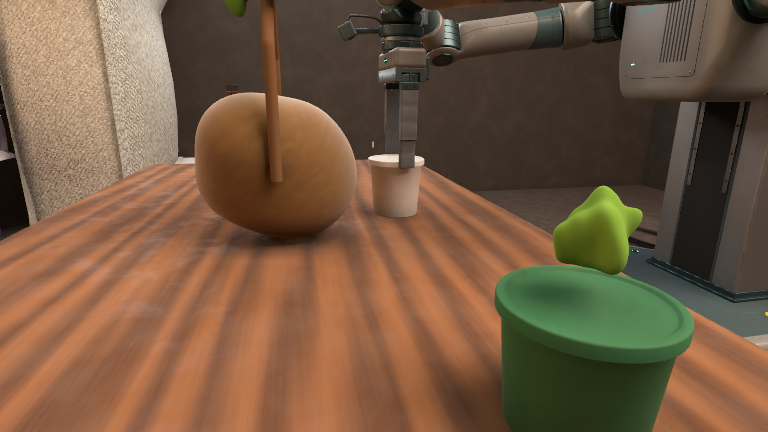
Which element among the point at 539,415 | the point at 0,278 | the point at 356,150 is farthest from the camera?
the point at 356,150

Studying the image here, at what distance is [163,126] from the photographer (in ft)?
7.183

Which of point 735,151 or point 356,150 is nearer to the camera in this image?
point 735,151

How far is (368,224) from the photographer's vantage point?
2.283ft

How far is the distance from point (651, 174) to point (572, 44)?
2882 millimetres

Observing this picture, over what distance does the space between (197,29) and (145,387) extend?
283.3cm

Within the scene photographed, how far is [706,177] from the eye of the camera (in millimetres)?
1028

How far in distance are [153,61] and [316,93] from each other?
103.5 centimetres

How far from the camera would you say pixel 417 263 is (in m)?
0.537

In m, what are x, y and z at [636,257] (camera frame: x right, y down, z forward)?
(0.712, 0.117, 1.240)

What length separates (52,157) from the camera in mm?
1843

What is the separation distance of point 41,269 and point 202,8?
259.1 centimetres

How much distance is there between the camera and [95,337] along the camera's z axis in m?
0.369

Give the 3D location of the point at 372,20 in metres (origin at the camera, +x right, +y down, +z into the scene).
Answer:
(-0.074, -1.266, 2.850)

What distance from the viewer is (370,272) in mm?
509

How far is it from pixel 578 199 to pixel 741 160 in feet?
7.257

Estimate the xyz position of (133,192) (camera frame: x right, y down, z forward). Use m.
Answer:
(-0.516, -0.048, 0.906)

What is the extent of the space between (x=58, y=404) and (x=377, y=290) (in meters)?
0.274

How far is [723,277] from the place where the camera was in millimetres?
1000

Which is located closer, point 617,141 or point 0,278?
point 0,278

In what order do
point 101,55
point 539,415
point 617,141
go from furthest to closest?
1. point 617,141
2. point 101,55
3. point 539,415

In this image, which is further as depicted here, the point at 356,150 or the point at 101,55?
the point at 356,150

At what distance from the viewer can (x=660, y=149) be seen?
3.398m
